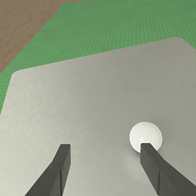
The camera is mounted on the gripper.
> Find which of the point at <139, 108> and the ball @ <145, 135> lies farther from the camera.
point at <139, 108>
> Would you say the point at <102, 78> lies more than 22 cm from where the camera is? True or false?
True.
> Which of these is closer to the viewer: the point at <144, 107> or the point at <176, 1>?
point at <144, 107>
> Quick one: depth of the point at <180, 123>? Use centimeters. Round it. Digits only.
28
